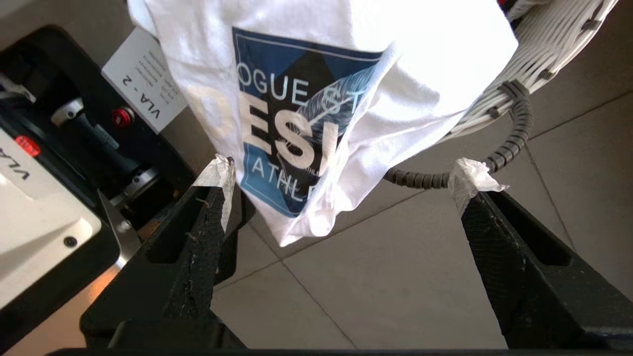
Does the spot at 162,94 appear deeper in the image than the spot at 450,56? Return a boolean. True
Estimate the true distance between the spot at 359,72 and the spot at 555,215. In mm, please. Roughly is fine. 639 mm
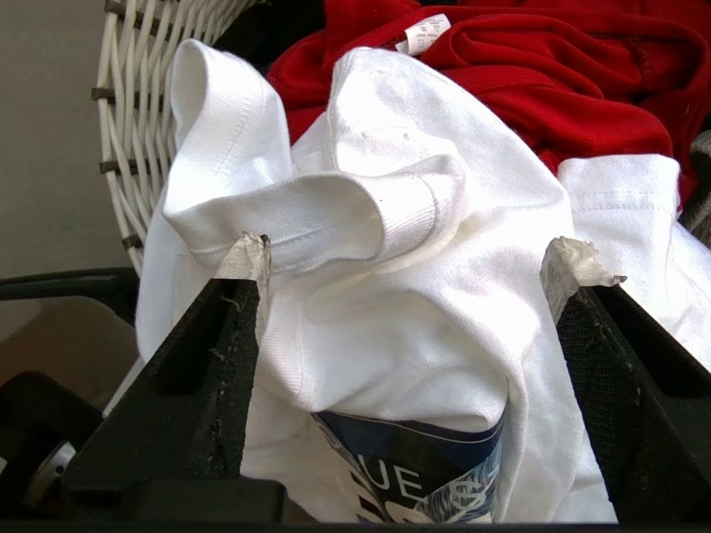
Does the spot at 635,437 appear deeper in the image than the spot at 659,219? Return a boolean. False
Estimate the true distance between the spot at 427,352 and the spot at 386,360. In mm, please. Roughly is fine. 15 mm
